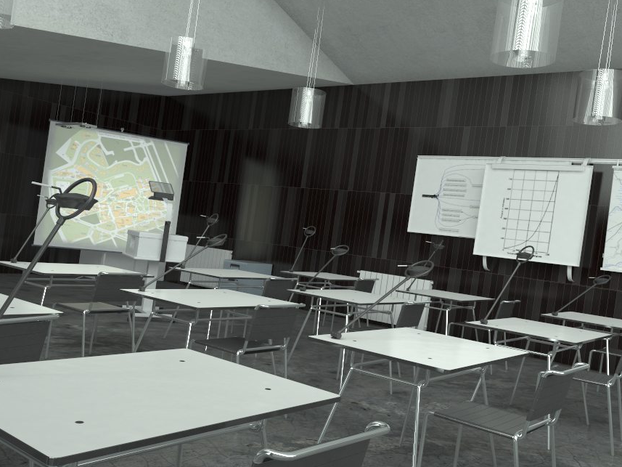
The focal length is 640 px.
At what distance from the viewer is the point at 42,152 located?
32.2 feet

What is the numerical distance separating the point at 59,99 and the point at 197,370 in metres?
9.05

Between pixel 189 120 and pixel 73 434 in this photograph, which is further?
pixel 189 120

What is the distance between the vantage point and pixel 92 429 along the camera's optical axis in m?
1.35

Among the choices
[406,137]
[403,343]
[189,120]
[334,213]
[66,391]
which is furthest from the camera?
[189,120]

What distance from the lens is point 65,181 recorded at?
928cm

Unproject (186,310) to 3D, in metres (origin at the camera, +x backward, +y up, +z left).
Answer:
(-4.01, -0.48, 0.78)

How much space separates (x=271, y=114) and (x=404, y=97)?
234cm

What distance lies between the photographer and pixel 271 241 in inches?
382

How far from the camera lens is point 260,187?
9.94m

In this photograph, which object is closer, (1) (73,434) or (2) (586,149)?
(1) (73,434)

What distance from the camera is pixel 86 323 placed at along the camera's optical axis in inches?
245

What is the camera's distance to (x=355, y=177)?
350 inches

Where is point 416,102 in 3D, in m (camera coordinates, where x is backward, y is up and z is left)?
(-8.43, 1.72, -1.39)

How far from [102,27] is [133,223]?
14.0ft

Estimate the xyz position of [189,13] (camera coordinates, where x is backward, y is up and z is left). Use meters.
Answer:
(-6.70, 2.28, 1.27)

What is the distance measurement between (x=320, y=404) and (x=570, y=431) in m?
3.12

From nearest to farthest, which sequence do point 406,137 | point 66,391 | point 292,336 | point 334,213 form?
point 66,391, point 292,336, point 406,137, point 334,213

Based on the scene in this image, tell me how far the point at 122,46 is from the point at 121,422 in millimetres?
5469

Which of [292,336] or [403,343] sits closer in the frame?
[403,343]

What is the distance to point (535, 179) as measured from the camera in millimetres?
7125

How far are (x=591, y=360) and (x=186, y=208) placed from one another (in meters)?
6.79

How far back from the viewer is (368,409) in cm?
426
